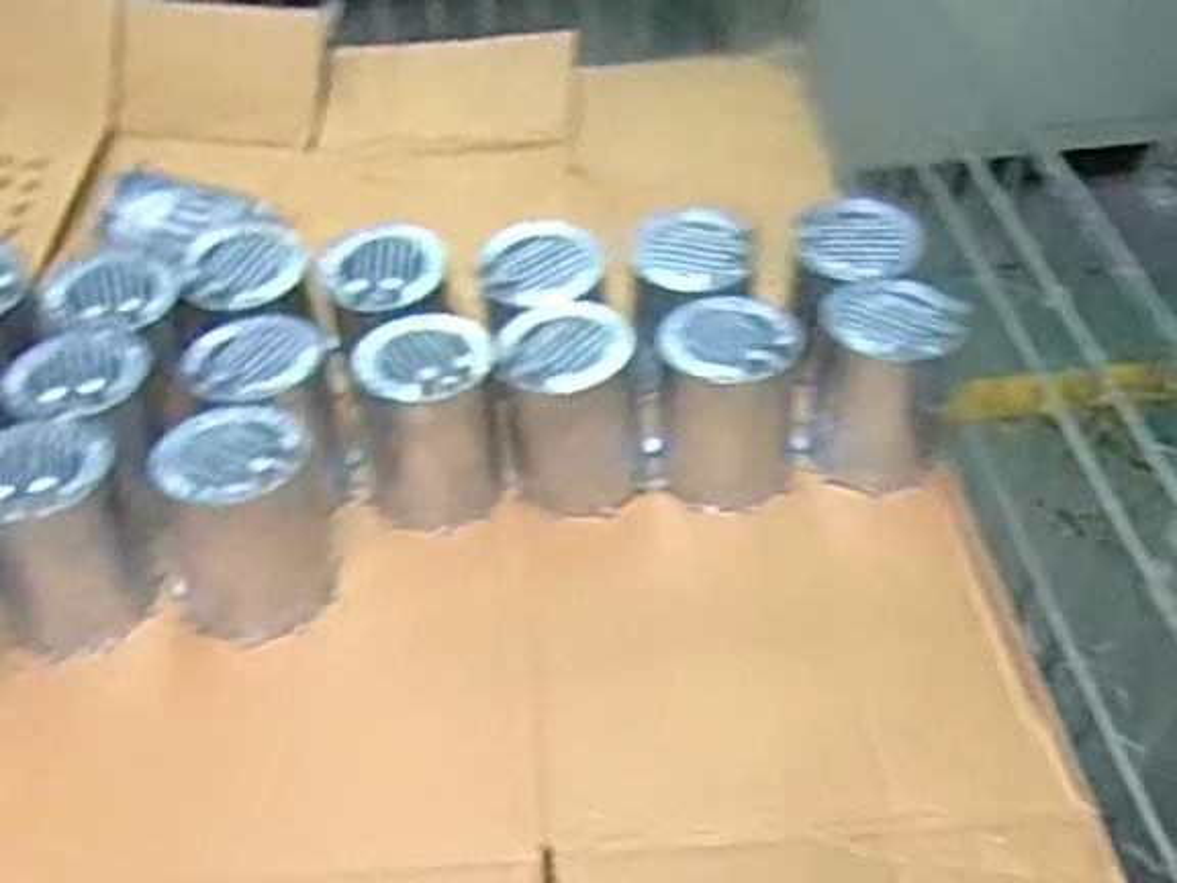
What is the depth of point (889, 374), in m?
0.798
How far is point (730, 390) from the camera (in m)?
0.799
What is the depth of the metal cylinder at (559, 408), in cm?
84.7
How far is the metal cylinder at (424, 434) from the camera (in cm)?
84.5
